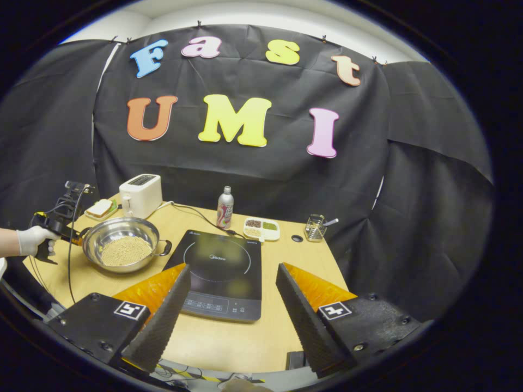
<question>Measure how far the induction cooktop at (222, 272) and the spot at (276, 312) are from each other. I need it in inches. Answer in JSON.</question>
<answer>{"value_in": 8}</answer>
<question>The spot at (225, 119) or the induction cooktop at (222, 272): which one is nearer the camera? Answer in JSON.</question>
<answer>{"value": "induction cooktop at (222, 272)"}</answer>
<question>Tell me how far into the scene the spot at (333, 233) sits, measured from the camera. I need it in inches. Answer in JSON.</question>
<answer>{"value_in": 39}</answer>
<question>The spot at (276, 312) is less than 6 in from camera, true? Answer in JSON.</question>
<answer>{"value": false}</answer>
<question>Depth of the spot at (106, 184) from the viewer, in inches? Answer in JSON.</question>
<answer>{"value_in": 33}</answer>
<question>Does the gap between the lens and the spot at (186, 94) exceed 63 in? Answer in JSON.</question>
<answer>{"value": false}</answer>
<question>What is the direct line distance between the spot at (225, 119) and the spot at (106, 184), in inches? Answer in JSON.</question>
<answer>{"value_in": 37}</answer>
